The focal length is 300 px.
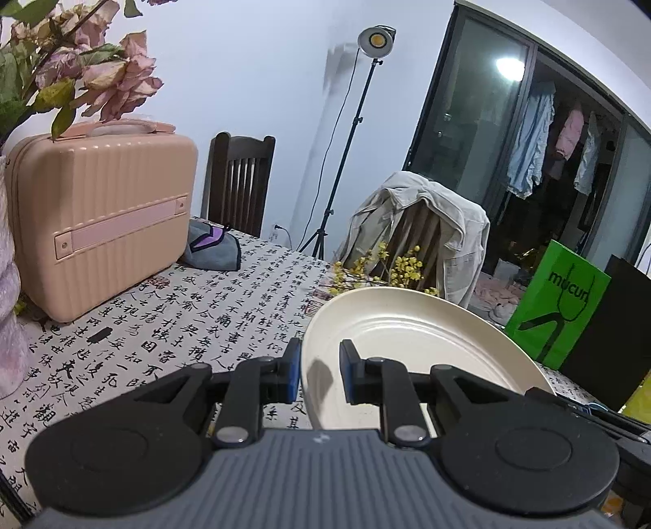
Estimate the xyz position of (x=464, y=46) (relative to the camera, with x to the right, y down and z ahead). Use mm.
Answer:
(1000, -1578, 1526)

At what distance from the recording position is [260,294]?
54.5 cm

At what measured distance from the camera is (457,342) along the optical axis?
221 mm

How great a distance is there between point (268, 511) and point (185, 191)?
51.3cm

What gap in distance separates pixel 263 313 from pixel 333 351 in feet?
1.12

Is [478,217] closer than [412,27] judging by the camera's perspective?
Yes

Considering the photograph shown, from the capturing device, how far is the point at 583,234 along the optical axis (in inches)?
107.12

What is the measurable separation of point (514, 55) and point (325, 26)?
1.44 metres

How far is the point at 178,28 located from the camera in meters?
0.43

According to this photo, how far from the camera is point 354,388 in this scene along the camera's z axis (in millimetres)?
102

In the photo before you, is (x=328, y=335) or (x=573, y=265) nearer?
(x=328, y=335)

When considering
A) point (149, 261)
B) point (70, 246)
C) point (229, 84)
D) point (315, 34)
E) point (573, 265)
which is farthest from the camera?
point (315, 34)

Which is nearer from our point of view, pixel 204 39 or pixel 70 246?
pixel 70 246

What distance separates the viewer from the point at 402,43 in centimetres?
145.7

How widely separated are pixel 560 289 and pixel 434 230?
0.78 metres

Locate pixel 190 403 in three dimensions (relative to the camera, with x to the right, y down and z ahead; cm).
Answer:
(-3.6, 3.6, 7.1)

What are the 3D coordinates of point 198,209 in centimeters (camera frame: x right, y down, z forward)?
(-37.6, -18.8, 85.9)

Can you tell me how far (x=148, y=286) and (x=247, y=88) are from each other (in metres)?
0.71

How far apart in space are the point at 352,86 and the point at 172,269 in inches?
60.89

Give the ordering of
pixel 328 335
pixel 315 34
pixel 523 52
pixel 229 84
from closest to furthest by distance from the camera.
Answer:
pixel 328 335 < pixel 229 84 < pixel 315 34 < pixel 523 52

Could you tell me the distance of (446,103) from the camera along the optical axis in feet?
5.66

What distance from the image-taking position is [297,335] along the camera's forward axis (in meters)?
0.47

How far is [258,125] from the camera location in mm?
1020
